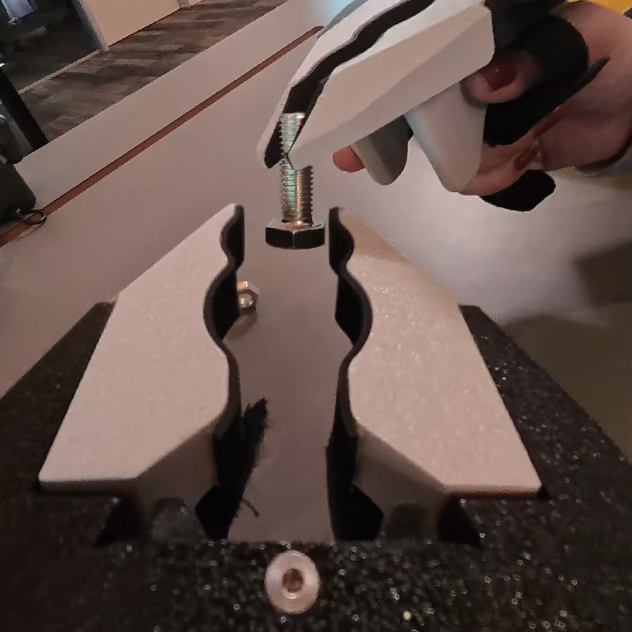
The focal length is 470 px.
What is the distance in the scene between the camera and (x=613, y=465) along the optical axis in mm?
72

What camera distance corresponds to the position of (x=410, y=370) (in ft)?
0.27

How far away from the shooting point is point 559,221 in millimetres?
278

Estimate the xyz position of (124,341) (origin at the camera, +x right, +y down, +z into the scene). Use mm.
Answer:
(-35, 4, 84)

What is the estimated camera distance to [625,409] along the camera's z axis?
20.2 centimetres

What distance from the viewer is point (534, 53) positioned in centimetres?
13.4

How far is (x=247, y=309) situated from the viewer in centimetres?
28.2

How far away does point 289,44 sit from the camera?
60.3 cm

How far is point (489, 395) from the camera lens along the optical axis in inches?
3.15

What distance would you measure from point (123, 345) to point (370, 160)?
121 mm

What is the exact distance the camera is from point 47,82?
3.24 metres

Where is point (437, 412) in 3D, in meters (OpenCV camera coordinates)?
(0.018, 0.014, 0.077)

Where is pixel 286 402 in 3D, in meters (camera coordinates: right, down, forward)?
(-0.016, 0.040, 0.235)
